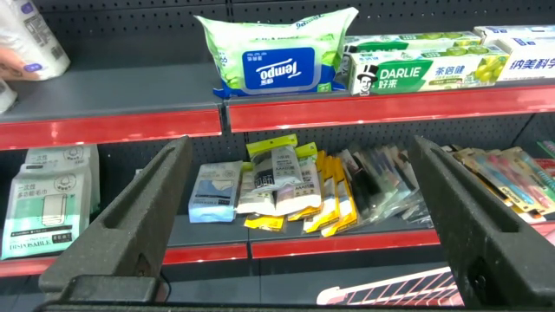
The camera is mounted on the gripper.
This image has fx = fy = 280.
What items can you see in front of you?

I see a pack of wipes, toothpaste boxes, assorted small packets and pouches, and part of a basket, along with my two dark gripper fingers.

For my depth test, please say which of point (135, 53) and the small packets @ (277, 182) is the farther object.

The small packets @ (277, 182).

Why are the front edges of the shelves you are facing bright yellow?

They aren't yellow; the front edges of the shelves are red.

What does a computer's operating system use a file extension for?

To identify the file's type.

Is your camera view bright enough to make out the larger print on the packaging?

Yes, the scene is lit well enough that the larger lettering is readable, though the smaller print is blurry.

